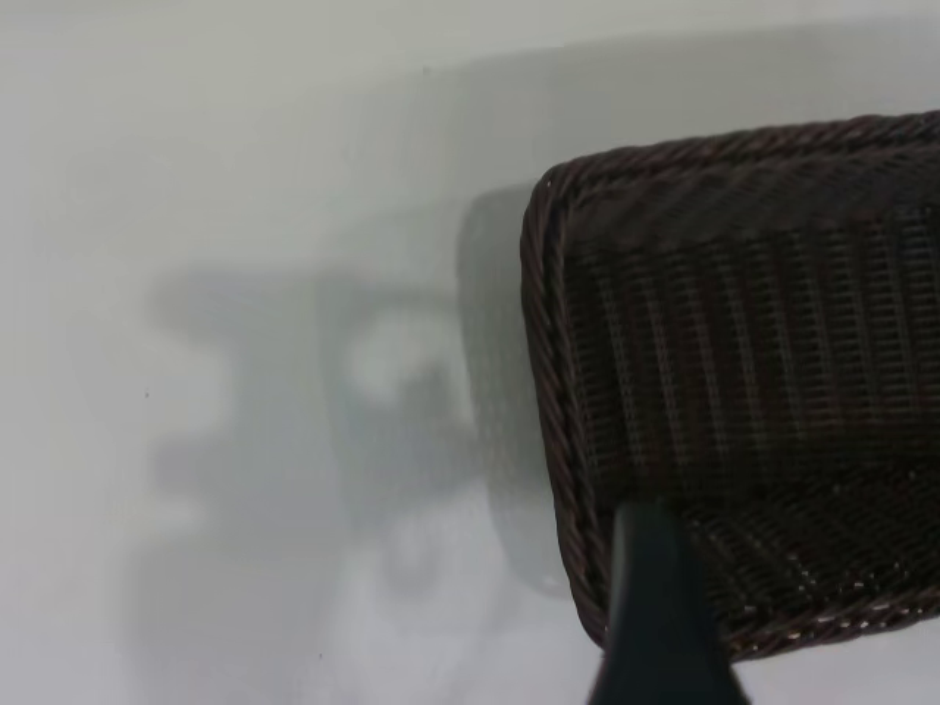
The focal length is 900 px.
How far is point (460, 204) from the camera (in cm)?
43.8
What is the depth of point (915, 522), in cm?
40.3
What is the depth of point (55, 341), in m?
0.401
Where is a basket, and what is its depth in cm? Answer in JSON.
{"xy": [736, 382], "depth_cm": 44.0}
